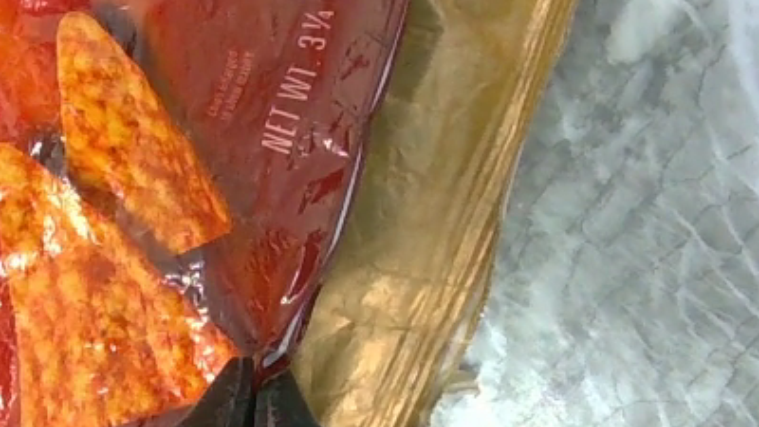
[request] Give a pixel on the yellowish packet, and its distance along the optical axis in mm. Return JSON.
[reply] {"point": [494, 198], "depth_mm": 149}
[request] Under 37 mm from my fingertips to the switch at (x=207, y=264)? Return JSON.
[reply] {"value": null}
